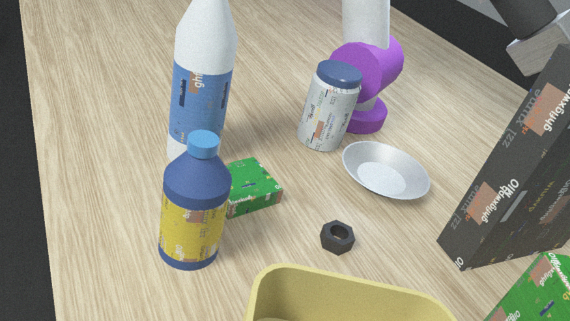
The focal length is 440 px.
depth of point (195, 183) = 415mm.
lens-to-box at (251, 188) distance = 573mm.
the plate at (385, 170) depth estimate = 717mm.
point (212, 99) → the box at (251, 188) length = 125mm.
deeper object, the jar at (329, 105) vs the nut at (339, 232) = The jar.
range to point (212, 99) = 556mm.
